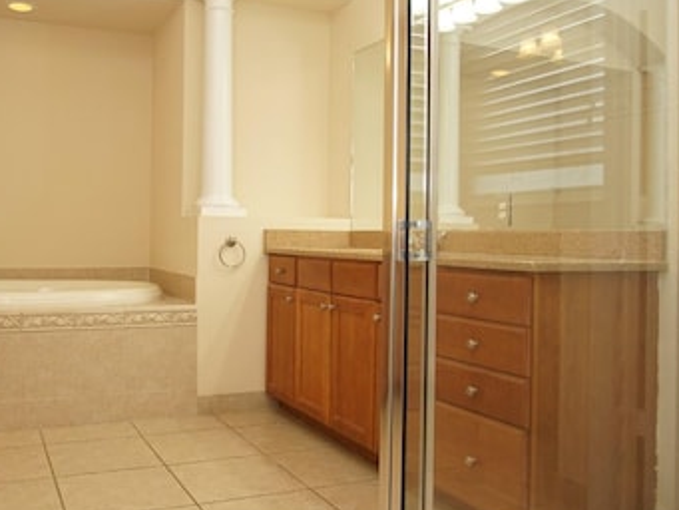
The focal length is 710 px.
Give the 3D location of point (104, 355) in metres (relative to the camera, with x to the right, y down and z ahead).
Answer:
(-1.04, 0.44, 3.06)

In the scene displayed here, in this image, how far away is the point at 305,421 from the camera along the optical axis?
3206 millimetres

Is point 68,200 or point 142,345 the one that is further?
point 68,200

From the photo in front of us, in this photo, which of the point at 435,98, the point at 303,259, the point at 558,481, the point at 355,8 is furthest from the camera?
the point at 355,8

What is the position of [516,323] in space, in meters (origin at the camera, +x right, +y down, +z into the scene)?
(0.42, 0.16, 1.77)

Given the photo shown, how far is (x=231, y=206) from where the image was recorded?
11.3 ft

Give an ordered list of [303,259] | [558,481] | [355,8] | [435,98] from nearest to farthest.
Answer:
1. [435,98]
2. [558,481]
3. [303,259]
4. [355,8]

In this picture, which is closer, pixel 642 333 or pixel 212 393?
pixel 642 333

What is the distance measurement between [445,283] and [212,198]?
2086 mm

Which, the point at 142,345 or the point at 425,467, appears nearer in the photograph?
the point at 425,467

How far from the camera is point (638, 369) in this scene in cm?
183

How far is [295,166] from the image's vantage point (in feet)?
12.6

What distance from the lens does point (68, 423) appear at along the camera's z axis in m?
2.98

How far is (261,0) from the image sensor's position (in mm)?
3715

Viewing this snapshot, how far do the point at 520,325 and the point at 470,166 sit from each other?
400 mm

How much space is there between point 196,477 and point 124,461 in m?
0.32

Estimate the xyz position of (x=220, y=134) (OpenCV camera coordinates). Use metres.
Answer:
(-0.60, -0.60, 3.46)

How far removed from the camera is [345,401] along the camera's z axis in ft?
9.00

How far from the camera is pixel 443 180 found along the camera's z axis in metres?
1.53

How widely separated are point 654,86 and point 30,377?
2530mm

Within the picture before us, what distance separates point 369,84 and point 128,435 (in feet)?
6.79

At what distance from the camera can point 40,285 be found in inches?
151

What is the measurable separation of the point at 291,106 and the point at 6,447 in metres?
2.21
